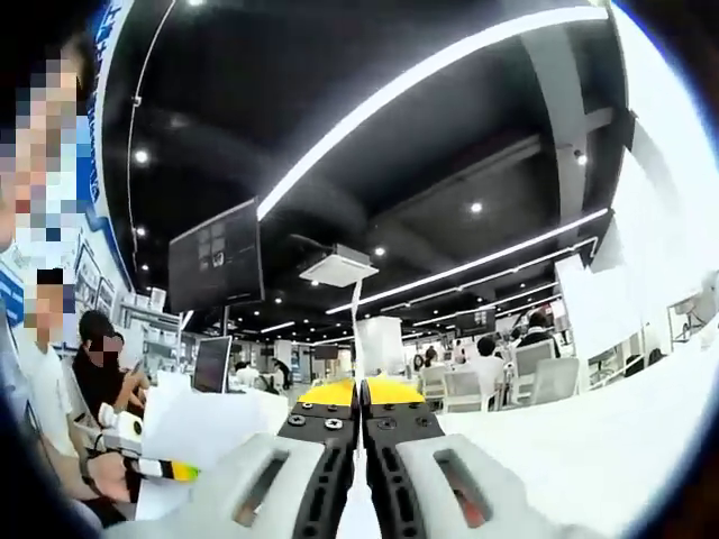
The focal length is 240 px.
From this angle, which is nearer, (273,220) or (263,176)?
(263,176)

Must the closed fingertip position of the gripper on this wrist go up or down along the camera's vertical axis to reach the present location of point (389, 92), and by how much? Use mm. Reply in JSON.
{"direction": "up", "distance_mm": 1237}

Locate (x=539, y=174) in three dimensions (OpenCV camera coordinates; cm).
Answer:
(229.9, -126.0, 218.4)

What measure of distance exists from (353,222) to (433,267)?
197.4cm

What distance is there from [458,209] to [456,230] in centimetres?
51.2

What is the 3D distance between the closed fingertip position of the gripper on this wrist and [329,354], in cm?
500.6

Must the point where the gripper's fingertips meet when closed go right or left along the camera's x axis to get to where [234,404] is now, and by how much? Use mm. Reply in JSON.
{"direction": "left", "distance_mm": 202}

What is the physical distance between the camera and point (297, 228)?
3.24 meters

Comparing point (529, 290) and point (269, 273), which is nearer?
point (269, 273)

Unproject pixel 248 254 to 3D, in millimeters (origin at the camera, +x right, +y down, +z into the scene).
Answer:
(-372, -62, 730)

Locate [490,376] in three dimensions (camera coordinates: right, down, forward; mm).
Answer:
(1253, 999, 1871)

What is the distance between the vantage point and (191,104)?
1.36m

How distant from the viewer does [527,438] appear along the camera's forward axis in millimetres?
413

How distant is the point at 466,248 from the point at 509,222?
91.9cm

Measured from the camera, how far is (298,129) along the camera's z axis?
6.302ft

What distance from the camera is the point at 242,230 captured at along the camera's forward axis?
748 mm

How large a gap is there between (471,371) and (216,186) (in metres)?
3.45

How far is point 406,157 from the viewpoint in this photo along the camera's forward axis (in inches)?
88.76

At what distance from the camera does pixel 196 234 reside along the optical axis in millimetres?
823

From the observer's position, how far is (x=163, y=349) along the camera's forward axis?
3.20 meters

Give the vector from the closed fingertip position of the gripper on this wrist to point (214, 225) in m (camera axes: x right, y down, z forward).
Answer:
(-0.586, -0.244, 0.665)

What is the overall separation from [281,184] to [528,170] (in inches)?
111.38

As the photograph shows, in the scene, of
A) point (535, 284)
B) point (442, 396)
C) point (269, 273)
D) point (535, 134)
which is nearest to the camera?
point (535, 134)

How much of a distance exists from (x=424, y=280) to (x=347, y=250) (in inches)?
74.19

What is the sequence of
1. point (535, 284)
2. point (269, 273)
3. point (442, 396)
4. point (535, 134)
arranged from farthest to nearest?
point (535, 284) → point (269, 273) → point (442, 396) → point (535, 134)

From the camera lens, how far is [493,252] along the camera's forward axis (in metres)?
3.89

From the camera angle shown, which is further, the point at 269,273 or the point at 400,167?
the point at 269,273
